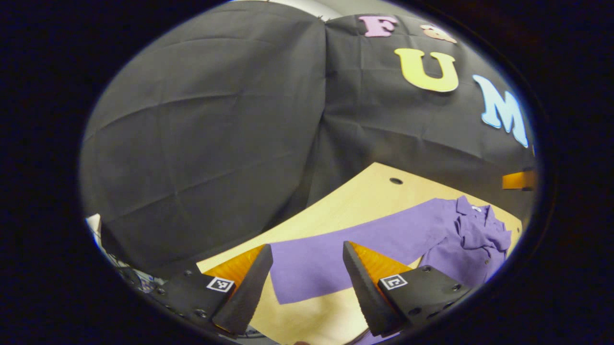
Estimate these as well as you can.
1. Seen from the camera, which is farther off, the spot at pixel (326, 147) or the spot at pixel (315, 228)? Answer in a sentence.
The spot at pixel (326, 147) is more distant.
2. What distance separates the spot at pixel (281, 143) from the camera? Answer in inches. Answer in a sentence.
I'd say 33.0 inches.
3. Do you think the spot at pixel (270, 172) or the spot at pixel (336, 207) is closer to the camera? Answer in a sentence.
The spot at pixel (336, 207) is nearer the lens.
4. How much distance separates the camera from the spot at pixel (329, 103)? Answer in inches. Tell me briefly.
Somewhere near 37.0 inches.
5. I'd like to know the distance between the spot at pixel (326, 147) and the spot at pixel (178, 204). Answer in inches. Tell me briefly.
Straight line: 38.4 inches.
